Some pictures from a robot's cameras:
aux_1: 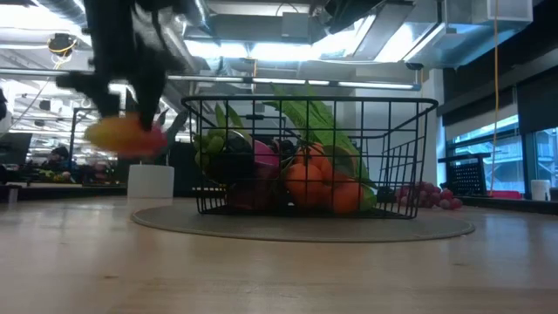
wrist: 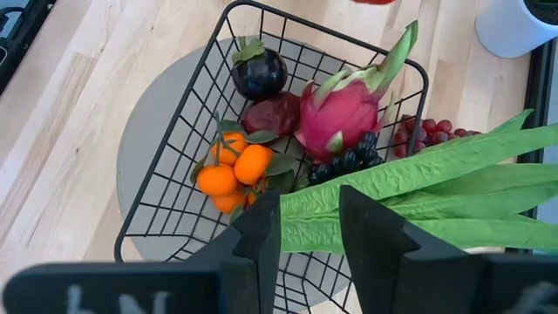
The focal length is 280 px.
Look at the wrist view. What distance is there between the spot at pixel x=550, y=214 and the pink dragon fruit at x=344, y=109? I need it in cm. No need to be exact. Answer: about 35 centimetres
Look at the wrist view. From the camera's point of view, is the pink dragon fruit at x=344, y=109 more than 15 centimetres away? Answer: yes
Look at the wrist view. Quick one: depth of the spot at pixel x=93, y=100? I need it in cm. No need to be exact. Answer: about 38 centimetres
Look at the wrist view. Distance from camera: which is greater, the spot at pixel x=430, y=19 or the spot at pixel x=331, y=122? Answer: the spot at pixel x=430, y=19
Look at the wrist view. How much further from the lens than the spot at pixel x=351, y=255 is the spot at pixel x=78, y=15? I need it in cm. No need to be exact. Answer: about 31 centimetres
